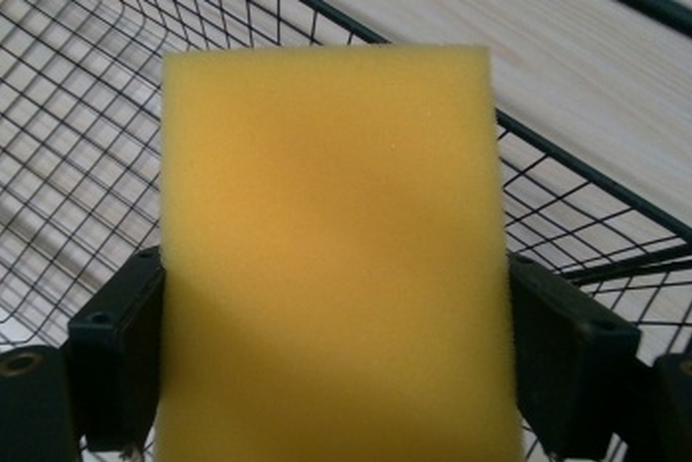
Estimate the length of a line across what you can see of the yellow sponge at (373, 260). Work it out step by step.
Real span ≈ 6.4 cm
Endpoints: (165, 260), (504, 260)
Apparent span = 504 − 165 = 339 px
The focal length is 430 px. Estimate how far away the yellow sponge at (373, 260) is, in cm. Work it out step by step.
Depth = focal length × real span ÷ apparent span = 430 × 6.4 ÷ 339 = 8.1 cm
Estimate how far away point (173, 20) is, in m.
0.205
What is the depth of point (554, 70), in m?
0.200
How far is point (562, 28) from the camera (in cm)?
20.4
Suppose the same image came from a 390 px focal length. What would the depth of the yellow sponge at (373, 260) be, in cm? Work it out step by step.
Depth = focal length × real span ÷ apparent span = 390 × 6.4 ÷ 339 = 7.4 cm
